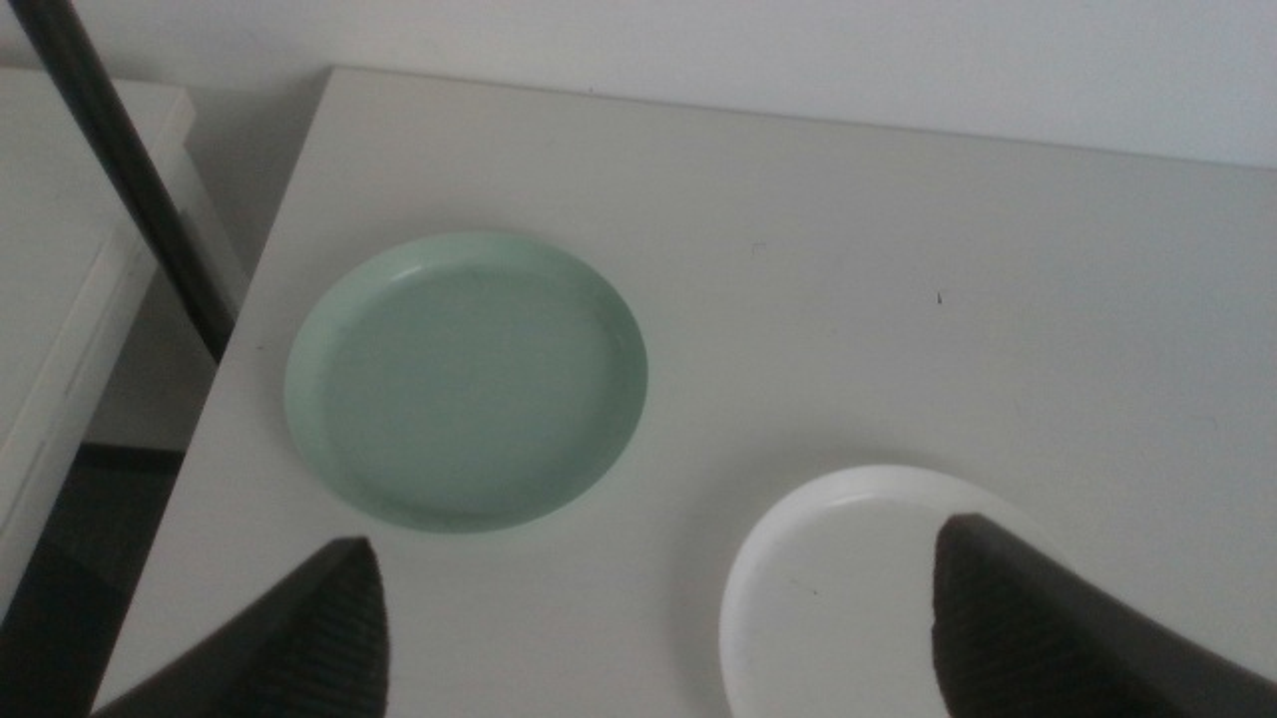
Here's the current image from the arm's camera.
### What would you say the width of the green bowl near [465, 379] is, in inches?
About 7.3 in.

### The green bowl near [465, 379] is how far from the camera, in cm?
I'd estimate 48.6 cm.

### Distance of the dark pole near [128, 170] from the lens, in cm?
It's about 39.9 cm away.

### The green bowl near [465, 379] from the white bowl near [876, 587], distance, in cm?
That's roughly 23.7 cm.

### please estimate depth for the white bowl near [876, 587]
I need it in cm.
44.0 cm, roughly.

